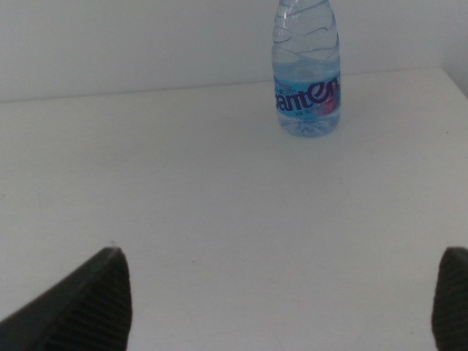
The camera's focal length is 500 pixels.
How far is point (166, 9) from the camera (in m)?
0.588
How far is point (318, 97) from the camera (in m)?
0.473
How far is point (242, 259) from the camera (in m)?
0.358
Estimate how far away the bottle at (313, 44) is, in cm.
46.9
